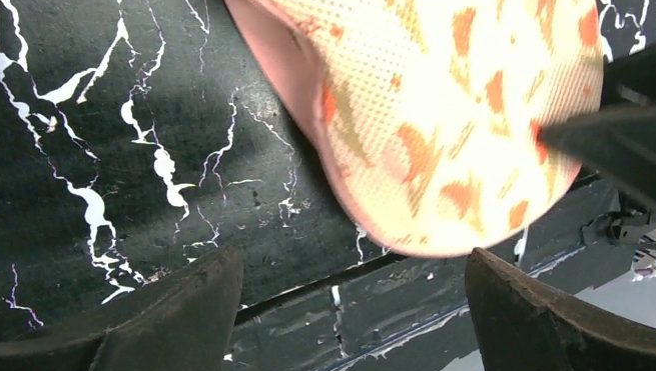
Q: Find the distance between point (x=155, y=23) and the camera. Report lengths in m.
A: Roughly 0.18 m.
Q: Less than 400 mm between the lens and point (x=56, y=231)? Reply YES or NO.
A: YES.
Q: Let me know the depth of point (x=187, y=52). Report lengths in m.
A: Roughly 0.19 m.
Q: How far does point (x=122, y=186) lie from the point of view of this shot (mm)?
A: Roughly 195 mm.
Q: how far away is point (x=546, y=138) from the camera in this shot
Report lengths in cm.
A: Roughly 24 cm.
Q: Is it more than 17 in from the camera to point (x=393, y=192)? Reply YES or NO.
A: NO.
